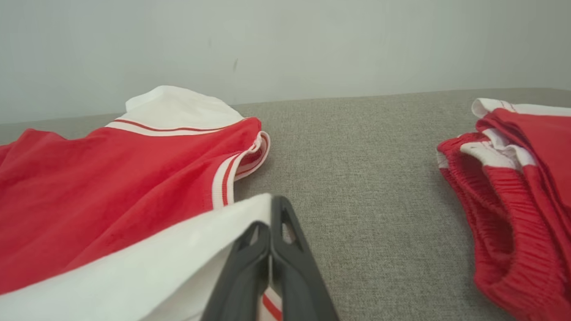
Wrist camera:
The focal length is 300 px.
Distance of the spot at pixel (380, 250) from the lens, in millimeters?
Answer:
About 149 mm from the camera.
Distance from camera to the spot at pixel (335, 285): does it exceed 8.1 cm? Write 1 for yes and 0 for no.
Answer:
1
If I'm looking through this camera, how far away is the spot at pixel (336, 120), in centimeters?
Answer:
25 cm.
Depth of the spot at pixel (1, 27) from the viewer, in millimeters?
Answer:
Around 387 mm.
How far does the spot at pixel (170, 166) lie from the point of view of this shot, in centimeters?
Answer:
That's 19 cm.
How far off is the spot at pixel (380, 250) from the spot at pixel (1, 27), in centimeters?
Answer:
The distance is about 54 cm.
